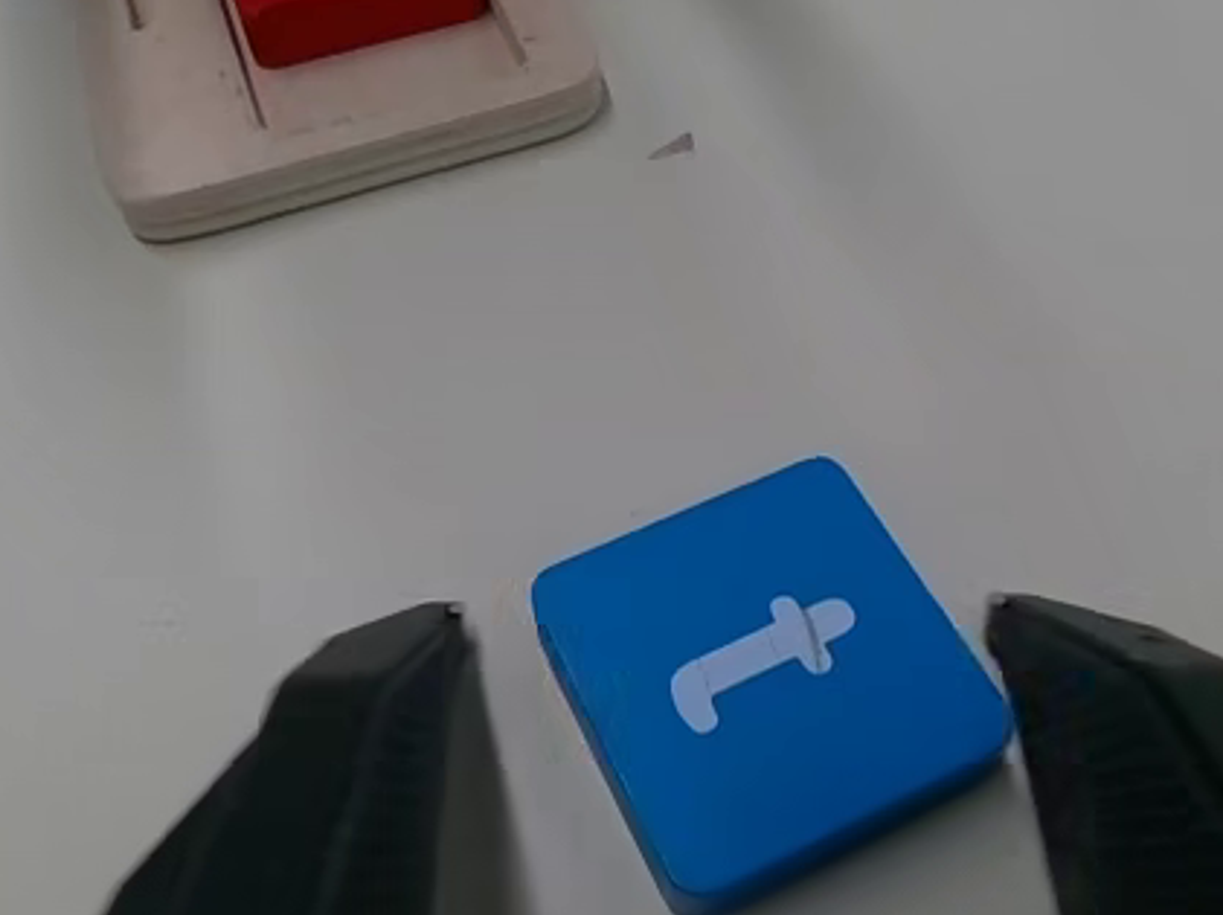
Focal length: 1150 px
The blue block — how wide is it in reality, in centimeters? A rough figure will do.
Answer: 3 centimeters.
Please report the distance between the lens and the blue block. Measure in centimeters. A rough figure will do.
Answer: 10 centimeters.
